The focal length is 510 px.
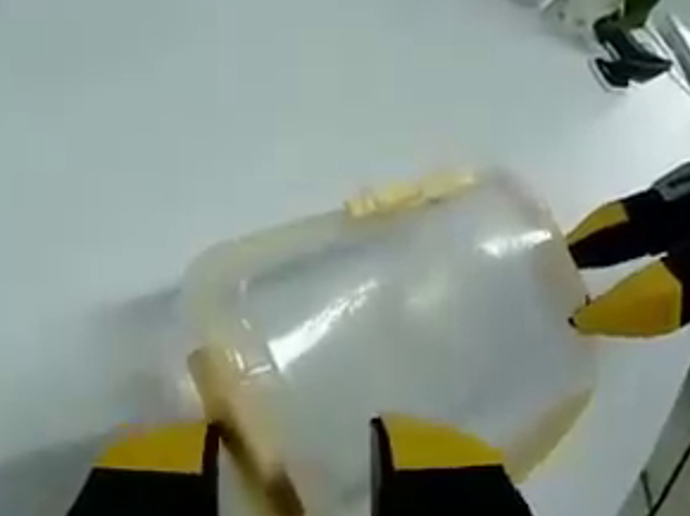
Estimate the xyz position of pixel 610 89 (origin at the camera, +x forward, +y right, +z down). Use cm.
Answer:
(56.7, 35.1, -20.8)

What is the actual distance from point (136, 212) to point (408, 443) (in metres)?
0.139

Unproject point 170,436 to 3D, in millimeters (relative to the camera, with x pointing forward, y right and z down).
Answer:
(101, -37, 40)

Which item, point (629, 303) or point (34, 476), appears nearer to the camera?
point (34, 476)

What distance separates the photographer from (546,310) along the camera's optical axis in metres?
0.206

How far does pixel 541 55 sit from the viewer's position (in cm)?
46.8

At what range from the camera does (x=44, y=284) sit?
0.515 ft

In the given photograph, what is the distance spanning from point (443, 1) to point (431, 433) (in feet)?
1.291

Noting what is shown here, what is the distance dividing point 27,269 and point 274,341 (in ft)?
0.316

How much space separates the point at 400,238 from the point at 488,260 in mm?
45

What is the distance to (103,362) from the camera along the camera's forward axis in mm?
161

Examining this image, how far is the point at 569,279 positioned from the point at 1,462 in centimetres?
24.0

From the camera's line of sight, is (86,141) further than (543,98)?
No

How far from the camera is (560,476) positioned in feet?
0.896

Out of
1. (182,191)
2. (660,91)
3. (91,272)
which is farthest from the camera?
(660,91)

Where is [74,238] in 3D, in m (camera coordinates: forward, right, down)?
(0.169, -0.100, -0.004)

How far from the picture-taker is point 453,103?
33.6 centimetres

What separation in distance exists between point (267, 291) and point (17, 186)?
10.8 cm

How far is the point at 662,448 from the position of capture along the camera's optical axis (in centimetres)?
188.4

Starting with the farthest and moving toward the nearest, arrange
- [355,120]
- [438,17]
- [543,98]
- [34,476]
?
[543,98], [438,17], [355,120], [34,476]

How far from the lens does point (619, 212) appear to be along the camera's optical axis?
0.227m

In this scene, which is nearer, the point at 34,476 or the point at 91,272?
the point at 34,476

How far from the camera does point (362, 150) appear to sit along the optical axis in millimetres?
268
